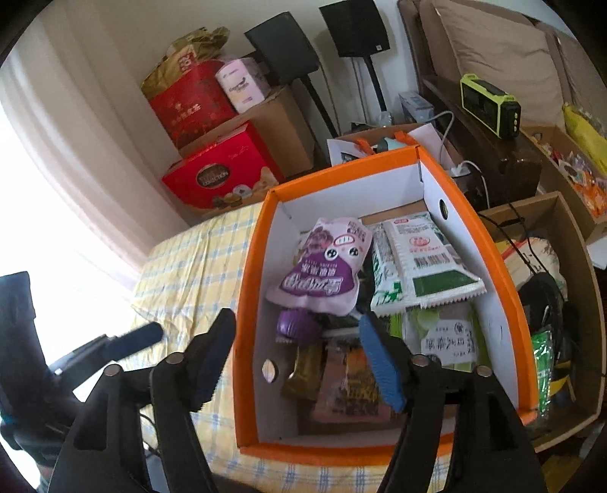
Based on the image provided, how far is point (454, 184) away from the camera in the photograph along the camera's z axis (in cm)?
15.3

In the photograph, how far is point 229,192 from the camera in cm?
67.5

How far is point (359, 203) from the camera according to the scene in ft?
0.83

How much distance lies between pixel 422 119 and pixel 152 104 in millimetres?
885

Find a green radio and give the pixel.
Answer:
(489, 104)

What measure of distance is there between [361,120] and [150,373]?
1.08m

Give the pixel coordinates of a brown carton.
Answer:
(562, 303)

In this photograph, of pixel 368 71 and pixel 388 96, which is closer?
pixel 368 71

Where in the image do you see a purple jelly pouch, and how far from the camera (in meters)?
(323, 269), 0.191 meters

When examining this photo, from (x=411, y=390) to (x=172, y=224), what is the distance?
0.67 meters

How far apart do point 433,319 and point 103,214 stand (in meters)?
0.60

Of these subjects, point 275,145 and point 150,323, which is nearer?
point 150,323

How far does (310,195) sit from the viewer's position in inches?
9.85

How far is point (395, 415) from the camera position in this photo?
134mm

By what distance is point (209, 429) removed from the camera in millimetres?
181

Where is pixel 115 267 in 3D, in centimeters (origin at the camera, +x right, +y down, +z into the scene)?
(-45.1, 4.0, 44.6)

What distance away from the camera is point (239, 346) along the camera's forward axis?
153mm

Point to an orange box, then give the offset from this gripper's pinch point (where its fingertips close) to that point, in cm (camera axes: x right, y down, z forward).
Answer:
[250, 288], offset (-3.9, -0.6, 5.8)

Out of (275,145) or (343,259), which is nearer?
(343,259)

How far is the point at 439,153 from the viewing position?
0.53 meters

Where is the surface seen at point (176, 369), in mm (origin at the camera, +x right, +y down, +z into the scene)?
(-42, 41, 66)
